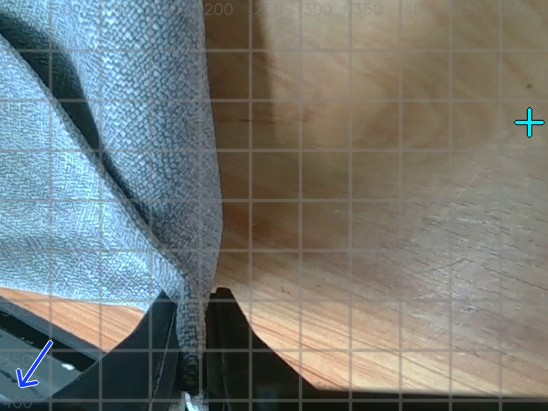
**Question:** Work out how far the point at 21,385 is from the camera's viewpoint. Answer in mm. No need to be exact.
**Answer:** Roughly 333 mm

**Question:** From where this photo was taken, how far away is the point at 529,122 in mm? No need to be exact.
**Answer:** Roughly 97 mm

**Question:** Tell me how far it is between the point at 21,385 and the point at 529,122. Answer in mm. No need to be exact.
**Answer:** Roughly 333 mm

